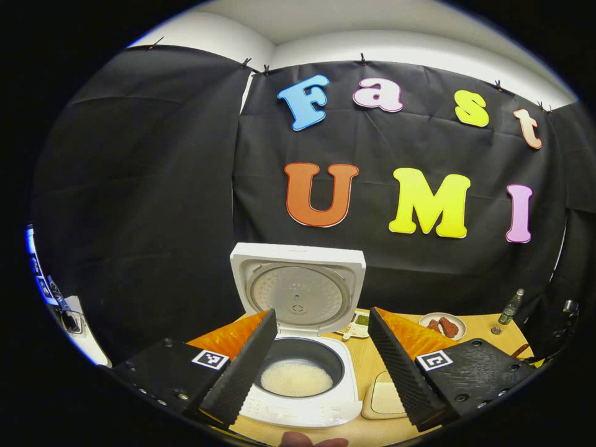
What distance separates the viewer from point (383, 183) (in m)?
0.712

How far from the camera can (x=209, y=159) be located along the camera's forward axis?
76.9 cm

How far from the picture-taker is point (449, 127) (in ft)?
1.785

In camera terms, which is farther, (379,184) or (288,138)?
(288,138)

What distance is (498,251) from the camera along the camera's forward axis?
1.554ft

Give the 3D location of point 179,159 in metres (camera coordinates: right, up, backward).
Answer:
(-0.494, 0.287, -0.663)

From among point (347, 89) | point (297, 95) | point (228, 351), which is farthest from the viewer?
point (297, 95)

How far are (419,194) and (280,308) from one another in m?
0.666

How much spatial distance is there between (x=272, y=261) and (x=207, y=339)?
227mm

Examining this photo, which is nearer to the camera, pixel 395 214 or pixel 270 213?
pixel 395 214

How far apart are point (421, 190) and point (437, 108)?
44.2cm

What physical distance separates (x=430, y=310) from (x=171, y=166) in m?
1.280

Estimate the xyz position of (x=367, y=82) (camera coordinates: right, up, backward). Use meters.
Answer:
(0.276, 0.741, -0.645)

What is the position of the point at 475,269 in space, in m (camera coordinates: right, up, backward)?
(0.703, -0.212, -0.537)

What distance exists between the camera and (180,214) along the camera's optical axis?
2.330 feet

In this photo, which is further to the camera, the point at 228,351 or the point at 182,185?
the point at 182,185

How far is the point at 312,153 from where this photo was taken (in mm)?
804

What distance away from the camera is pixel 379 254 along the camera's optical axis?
73.6cm

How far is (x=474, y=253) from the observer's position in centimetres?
54.2

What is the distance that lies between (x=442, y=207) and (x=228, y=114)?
3.463 ft

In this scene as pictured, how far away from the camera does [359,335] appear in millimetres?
511

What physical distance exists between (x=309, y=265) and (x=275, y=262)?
55 mm

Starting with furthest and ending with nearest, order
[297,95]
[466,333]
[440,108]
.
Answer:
[297,95] > [440,108] > [466,333]
